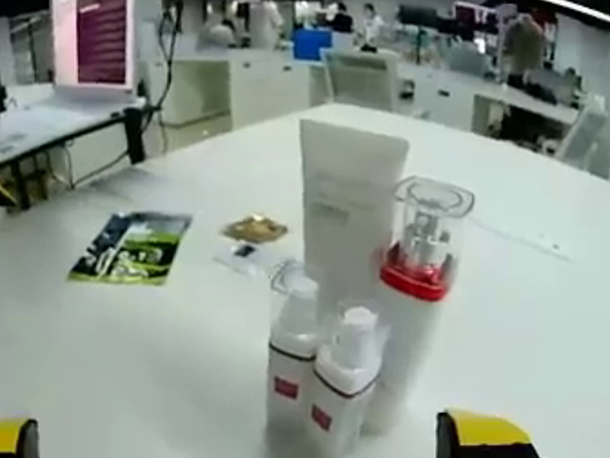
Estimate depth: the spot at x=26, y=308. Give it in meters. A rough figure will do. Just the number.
0.32
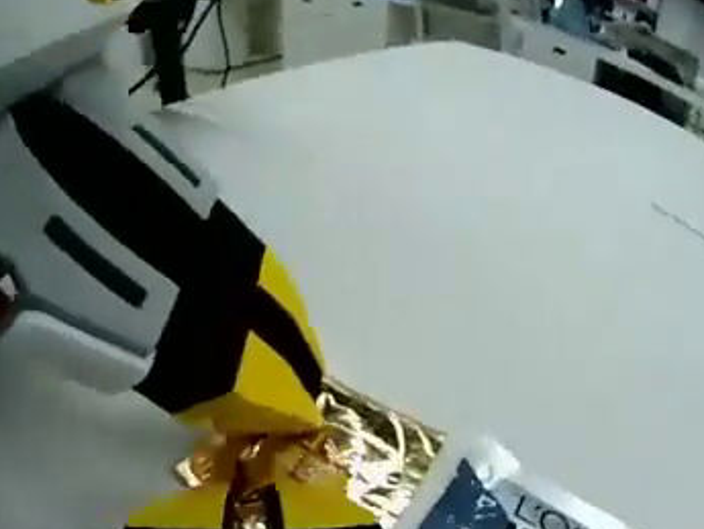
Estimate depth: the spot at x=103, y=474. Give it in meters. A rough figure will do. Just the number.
0.11
